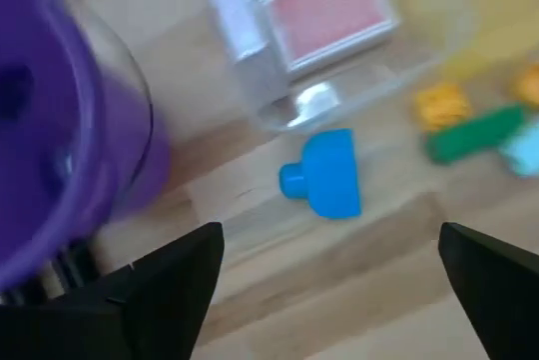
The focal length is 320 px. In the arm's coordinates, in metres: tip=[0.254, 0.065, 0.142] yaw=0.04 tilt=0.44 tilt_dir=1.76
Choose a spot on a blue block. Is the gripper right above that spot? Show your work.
Blue block: pixel (324, 175)
Spot straight below the gripper: (332, 223)
Gap right in the picture ≈ -0.006 m
Gap up in the picture ≈ 0.036 m
Picture right, in the arm's axes = (cos(yaw), sin(yaw)) = (cos(0.04), sin(0.04)) = (0.999, 0.040)
Picture up, in the arm's axes = (-sin(yaw), cos(yaw)) = (-0.040, 0.999)
Move = gap right × picture right + gap up × picture up = -0.006 × (0.999, 0.040) + 0.036 × (-0.040, 0.999) = (-0.007, 0.036) m
Target = tip + move = (0.254, 0.065) + (-0.007, 0.036) = (0.247, 0.101) m
Length of the move = √((-0.007)² + 0.036²) = 0.037 m
Lined up (within 0.02 m)? 0.037 ≥ 0.02, so no
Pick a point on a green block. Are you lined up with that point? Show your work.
Green block: pixel (475, 134)
Spot straight below the gripper: (332, 223)
Gap right in the picture ≈ 0.102 m
Gap up in the picture ≈ 0.064 m
Picture right, in the arm's axes = (cos(yaw), sin(yaw)) = (cos(0.04), sin(0.04)) = (0.999, 0.040)
Picture up, in the arm's axes = (-sin(yaw), cos(yaw)) = (-0.040, 0.999)
Move = gap right × picture right + gap up × picture up = 0.102 × (0.999, 0.040) + 0.064 × (-0.040, 0.999) = (0.099, 0.068) m
Target = tip + move = (0.254, 0.065) + (0.099, 0.068) = (0.353, 0.133) m
Length of the move = √(0.099² + 0.068²) = 0.120 m
Lined up (within 0.02 m)? 0.120 ≥ 0.02, so no
